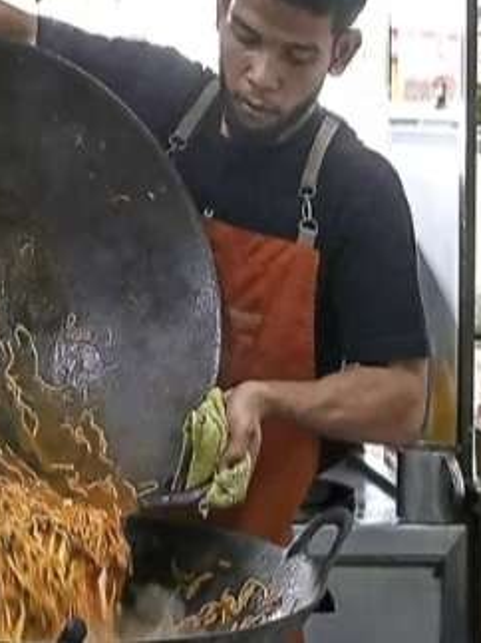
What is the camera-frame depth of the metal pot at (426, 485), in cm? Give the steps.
Edge pixels: (430, 446), (430, 524)
Physical size across the view ≈ 14.8 cm
Apparent size = 524 − 446 = 78 px
Focal length ≈ 1610 px
Depth = focal length × physical size ÷ apparent size = 1610 × 14.8 ÷ 78 = 305.5 cm
